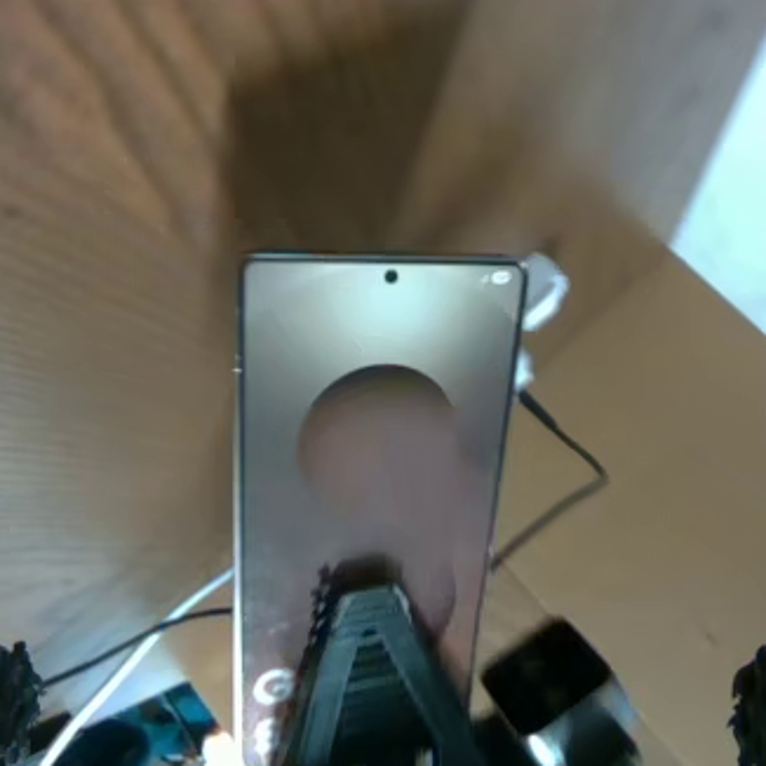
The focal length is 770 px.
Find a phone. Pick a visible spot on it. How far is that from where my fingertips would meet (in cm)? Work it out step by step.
Where the fingertips would meet: pixel (383, 687), depth ≈ 9.5 cm
Phone: pixel (377, 334), depth ≈ 19.3 cm
Forward = object depth − fingertip depth = 19.3 − 9.5 = 9.8 cm
Right of the fingertips ≈ -0.3 cm
Down from the fingertips ≈ -5.4 cm
Total distance = √(forward² + right² + down²) = √(9.8² + (-0.3)² + (-5.4)²) = 11.2 cm
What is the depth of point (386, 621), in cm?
21.5
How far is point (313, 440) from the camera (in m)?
0.200
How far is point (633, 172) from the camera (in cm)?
54.7
